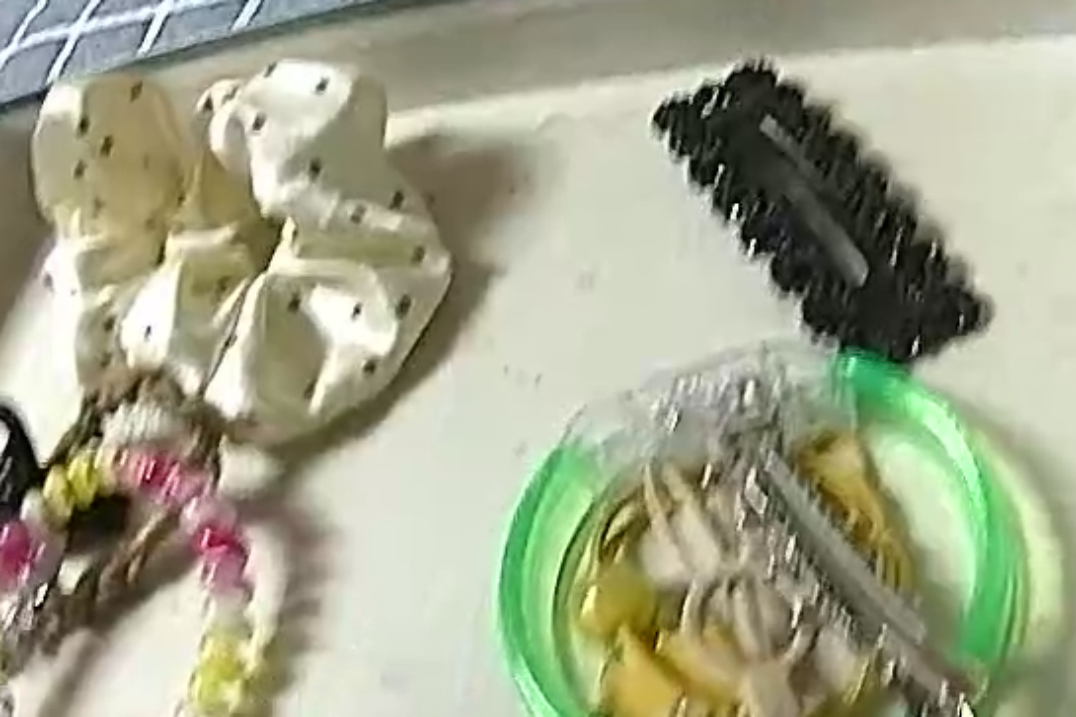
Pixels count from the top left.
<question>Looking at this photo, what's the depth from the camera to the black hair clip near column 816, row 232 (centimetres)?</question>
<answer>21.4 centimetres</answer>
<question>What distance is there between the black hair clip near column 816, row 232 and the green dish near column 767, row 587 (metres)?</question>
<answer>0.070 metres</answer>
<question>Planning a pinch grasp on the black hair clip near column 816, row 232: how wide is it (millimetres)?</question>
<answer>30 millimetres</answer>
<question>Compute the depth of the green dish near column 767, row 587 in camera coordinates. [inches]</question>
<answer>7.0 inches</answer>
